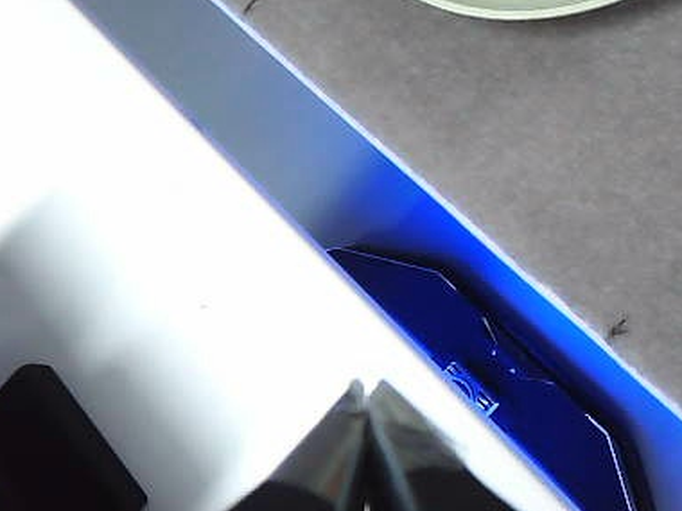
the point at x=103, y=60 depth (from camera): 16 in
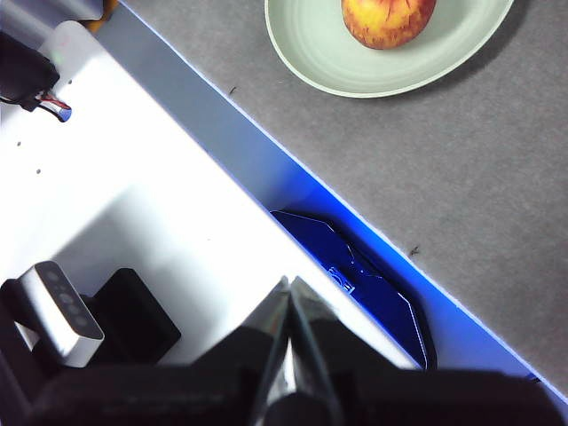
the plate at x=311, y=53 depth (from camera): 14 in
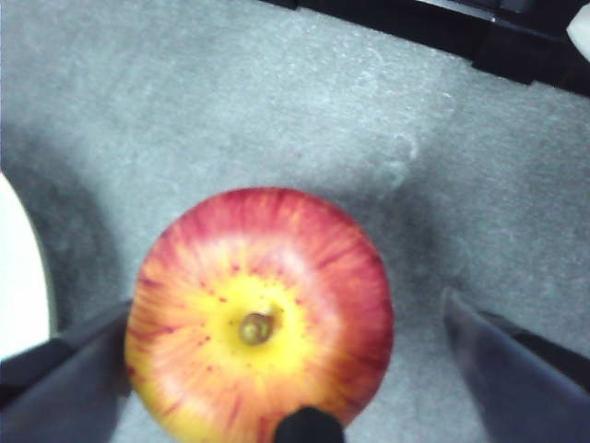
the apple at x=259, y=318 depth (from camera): 4 in
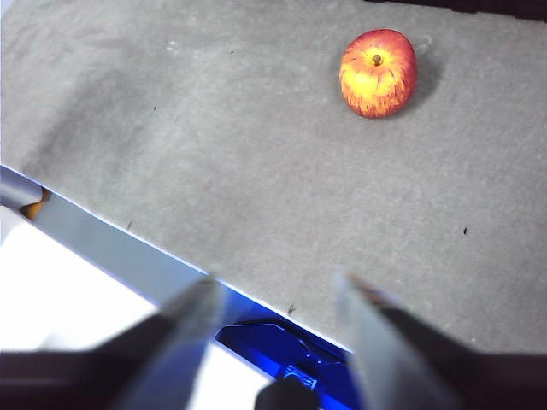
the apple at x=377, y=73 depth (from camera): 13 in
